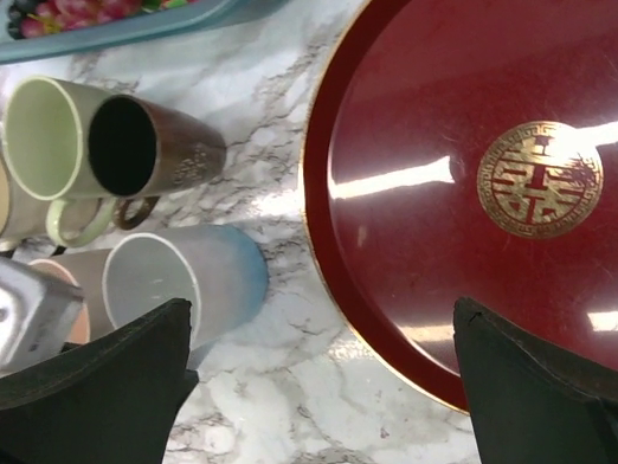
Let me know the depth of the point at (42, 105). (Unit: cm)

37.0 centimeters

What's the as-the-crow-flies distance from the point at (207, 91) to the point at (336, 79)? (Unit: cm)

12.2 centimeters

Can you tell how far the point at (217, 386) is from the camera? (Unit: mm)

413 millimeters

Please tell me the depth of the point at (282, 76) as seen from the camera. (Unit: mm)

350 millimeters

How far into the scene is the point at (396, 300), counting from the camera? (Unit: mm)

323 millimeters

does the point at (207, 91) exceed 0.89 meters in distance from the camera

No

